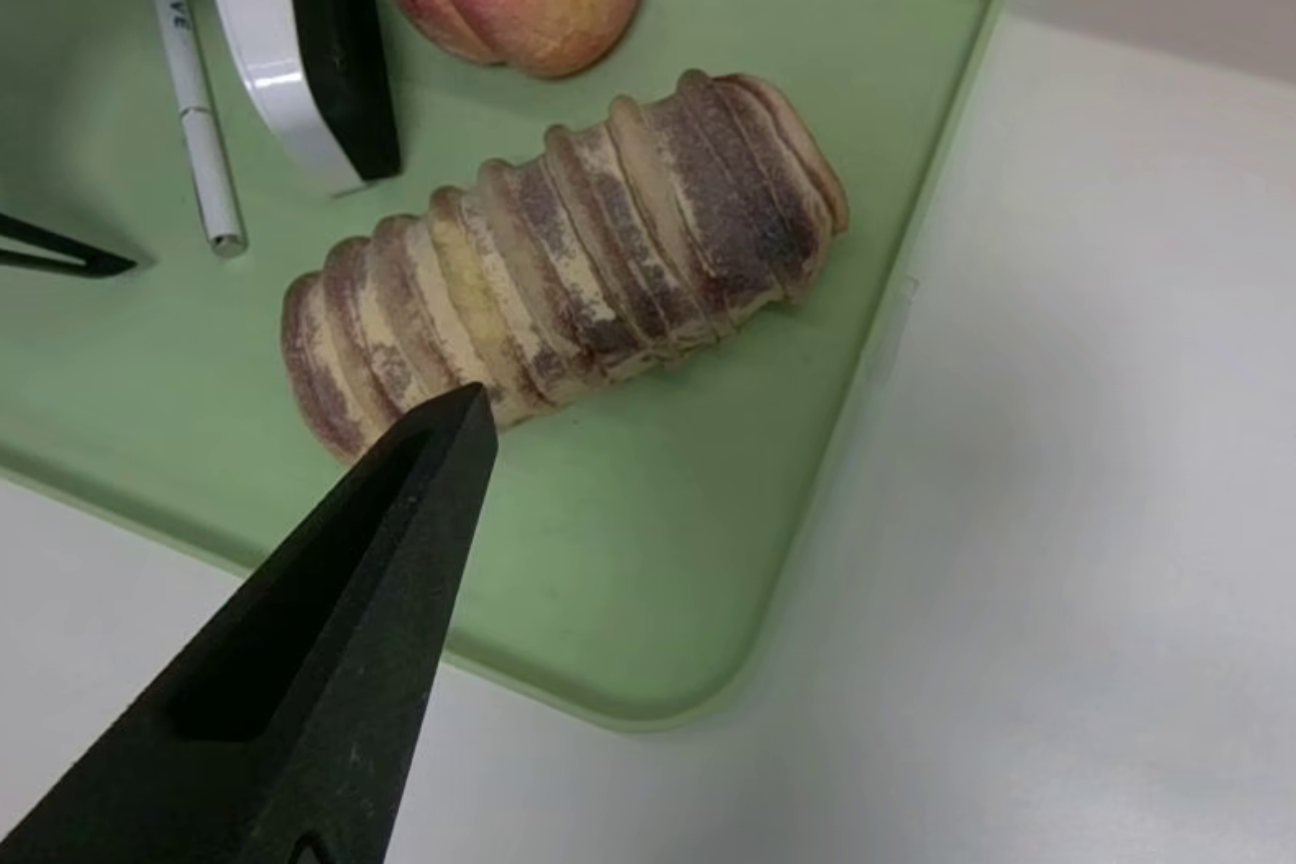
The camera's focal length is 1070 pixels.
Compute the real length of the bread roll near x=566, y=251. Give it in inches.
about 5.9 inches

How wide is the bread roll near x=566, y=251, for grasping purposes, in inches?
about 2.5 inches

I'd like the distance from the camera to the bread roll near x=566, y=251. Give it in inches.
about 10.3 inches

